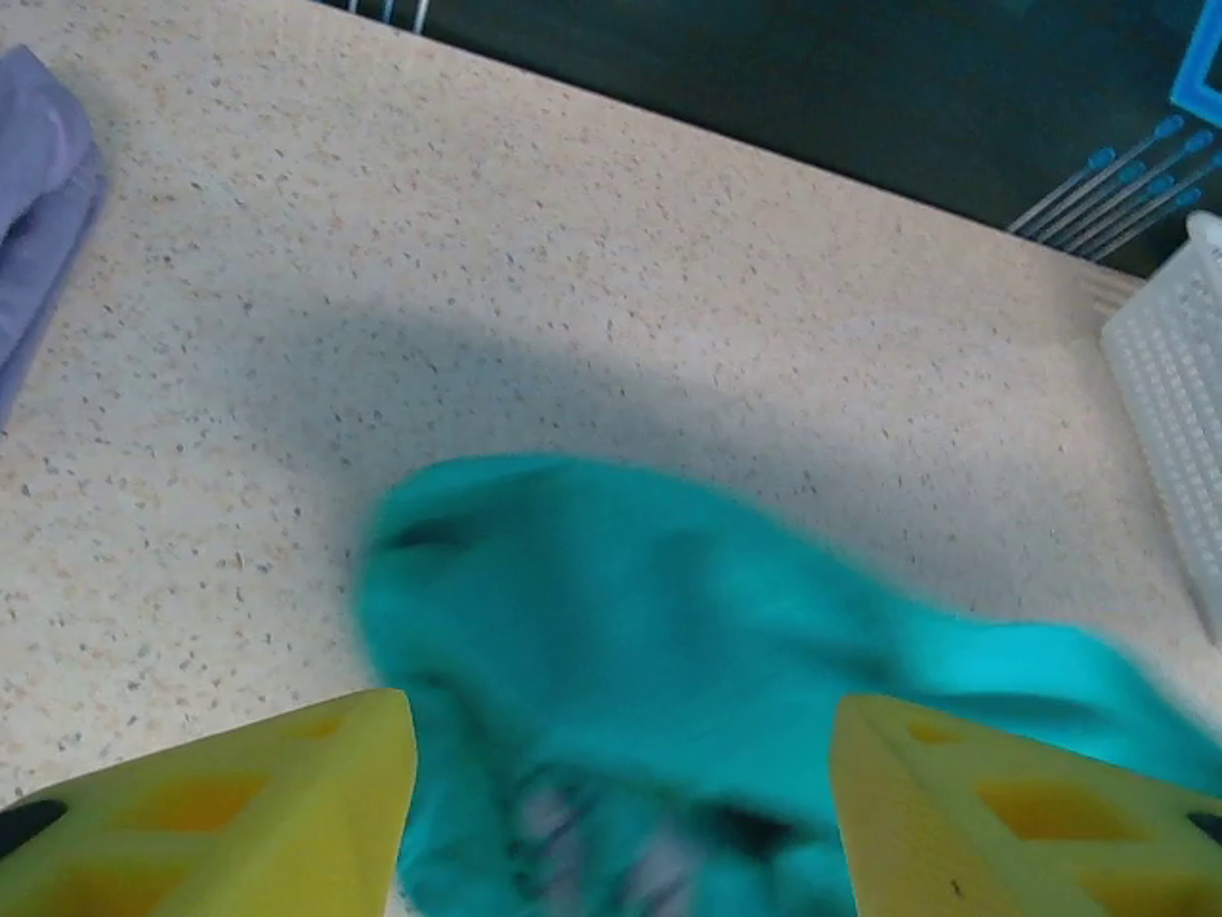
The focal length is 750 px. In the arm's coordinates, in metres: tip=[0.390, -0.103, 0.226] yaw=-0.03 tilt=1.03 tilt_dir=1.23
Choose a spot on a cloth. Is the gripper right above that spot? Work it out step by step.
Cloth: at (52, 186)
Spot straight below the gripper: (357, 800)
Error right in the picture ≈ -0.149 m
Error up in the picture ≈ 0.202 m
Picture right, in the arm's axes = (cos(yaw), sin(yaw)) = (cos(-0.03), sin(-0.03)) = (1.000, -0.030)
Picture up, in the arm's axes = (-sin(yaw), cos(yaw)) = (0.030, 1.000)
Move = error right × picture right + error up × picture up = -0.149 × (1.000, -0.030) + 0.202 × (0.030, 1.000) = (-0.143, 0.206) m
Target = tip + move = (0.390, -0.103) + (-0.143, 0.206) = (0.247, 0.103) m
Distance to move = √((-0.143)² + 0.206²) = 0.251 m
Lined up (within 0.02 m)? 0.251 ≥ 0.02, so no
